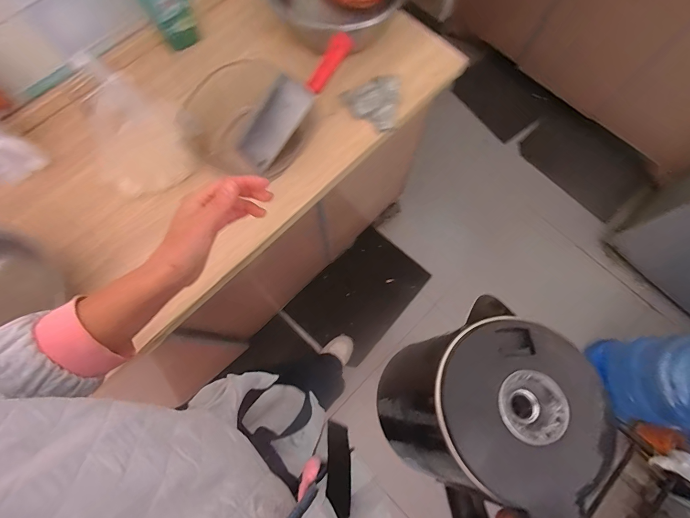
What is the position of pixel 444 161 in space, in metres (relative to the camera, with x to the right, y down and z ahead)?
(0.449, -0.437, 1.529)

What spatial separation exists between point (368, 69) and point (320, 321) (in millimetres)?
873

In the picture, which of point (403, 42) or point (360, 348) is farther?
point (360, 348)

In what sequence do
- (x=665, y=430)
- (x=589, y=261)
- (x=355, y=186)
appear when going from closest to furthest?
(x=355, y=186) → (x=665, y=430) → (x=589, y=261)

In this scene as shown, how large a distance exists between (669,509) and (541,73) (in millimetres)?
1578

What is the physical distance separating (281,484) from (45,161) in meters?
0.693

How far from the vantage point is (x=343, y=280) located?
4.273 ft

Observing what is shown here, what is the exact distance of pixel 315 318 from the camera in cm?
128.9

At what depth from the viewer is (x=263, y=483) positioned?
0.248m

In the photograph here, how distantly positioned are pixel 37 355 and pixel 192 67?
63.7cm

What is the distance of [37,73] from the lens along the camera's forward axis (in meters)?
0.641

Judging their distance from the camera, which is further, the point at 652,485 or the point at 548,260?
the point at 548,260

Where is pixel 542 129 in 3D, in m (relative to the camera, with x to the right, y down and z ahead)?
(0.872, -0.573, 1.503)

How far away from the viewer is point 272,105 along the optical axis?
599mm

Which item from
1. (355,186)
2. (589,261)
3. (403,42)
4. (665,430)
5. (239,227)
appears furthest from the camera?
(589,261)

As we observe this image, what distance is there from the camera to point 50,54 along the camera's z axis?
0.621 meters

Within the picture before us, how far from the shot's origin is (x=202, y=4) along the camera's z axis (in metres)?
0.700

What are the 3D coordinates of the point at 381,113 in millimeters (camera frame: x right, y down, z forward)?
(70, -275, 644)

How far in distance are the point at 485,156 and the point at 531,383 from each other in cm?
147.7

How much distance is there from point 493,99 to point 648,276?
972 millimetres

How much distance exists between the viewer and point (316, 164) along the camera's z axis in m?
0.633

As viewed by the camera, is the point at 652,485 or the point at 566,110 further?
the point at 566,110

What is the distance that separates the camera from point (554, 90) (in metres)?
1.415
